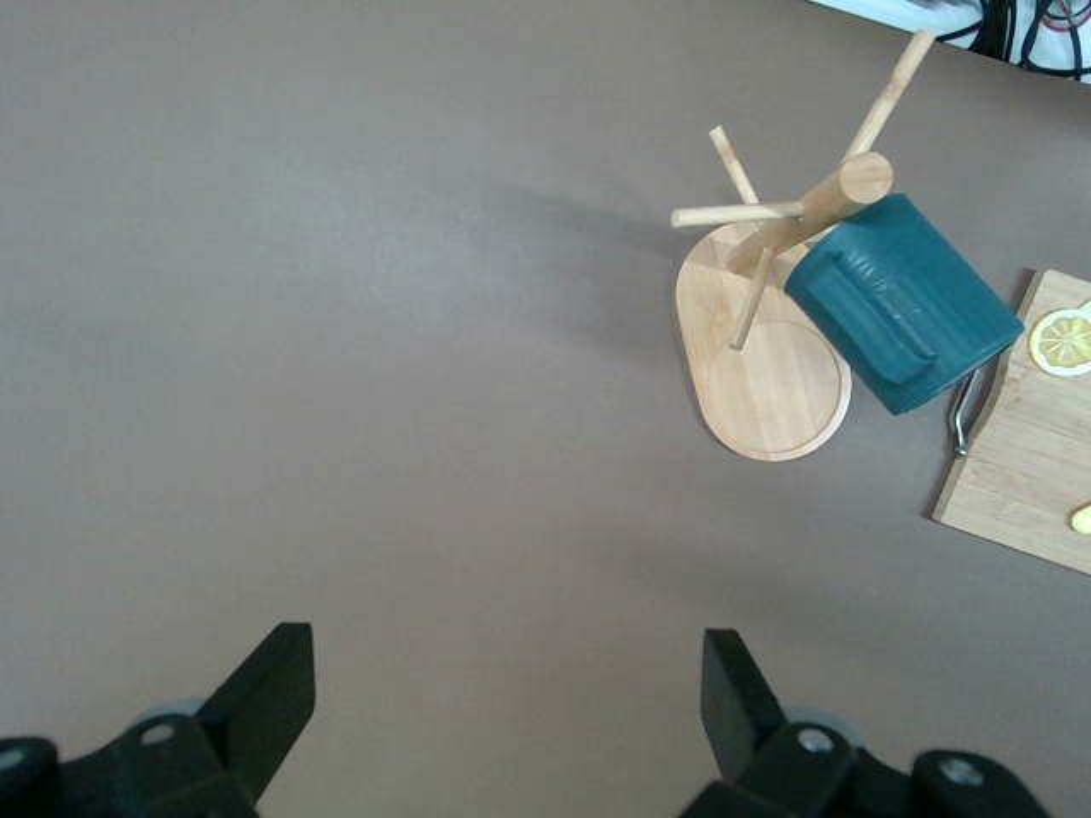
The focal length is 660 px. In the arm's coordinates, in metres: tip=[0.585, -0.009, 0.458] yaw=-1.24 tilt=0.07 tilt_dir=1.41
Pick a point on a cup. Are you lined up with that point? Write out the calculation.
Cup: pixel (900, 300)
Where the gripper would land: (572, 455)
Gap right in the picture ≈ 0.178 m
Gap up in the picture ≈ 0.108 m
Picture right, in the arm's axes = (cos(yaw), sin(yaw)) = (cos(-1.24), sin(-1.24)) = (0.325, -0.946)
Picture up, in the arm's axes = (-sin(yaw), cos(yaw)) = (0.946, 0.325)
Move = gap right * picture right + gap up * picture up = 0.178 * (0.325, -0.946) + 0.108 * (0.946, 0.325) = (0.160, -0.133) m
New position = tip + move = (0.585, -0.009) + (0.160, -0.133) = (0.745, -0.142) m
Distance to move = sqrt(0.160^2 + (-0.133)^2) = 0.208 m
Lined up (within 0.02 m)? 0.208 >= 0.02, so no
